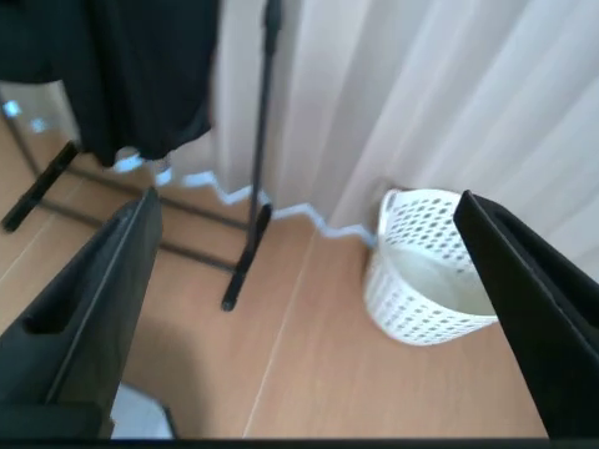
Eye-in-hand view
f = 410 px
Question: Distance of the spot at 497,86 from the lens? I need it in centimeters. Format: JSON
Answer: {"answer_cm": 82.7}

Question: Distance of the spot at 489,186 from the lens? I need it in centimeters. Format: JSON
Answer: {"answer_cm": 105.6}

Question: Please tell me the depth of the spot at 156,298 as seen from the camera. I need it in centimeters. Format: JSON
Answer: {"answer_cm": 113.2}

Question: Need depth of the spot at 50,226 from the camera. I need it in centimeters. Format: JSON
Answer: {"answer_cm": 119.1}

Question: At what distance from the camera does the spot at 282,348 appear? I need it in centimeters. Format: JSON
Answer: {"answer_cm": 111.3}

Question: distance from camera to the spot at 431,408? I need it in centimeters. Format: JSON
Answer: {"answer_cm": 108.6}

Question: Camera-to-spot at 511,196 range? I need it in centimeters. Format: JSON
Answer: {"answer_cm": 106.1}

